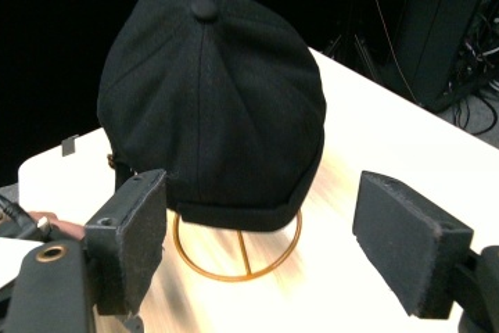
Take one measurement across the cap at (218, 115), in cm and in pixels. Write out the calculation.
Real size ~ 15.8 cm
Opposite edges: (97, 115), (325, 115)
Apparent size = 325 - 97 = 228 px
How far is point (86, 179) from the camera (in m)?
0.466
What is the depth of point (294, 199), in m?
0.204
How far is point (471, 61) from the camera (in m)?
1.261
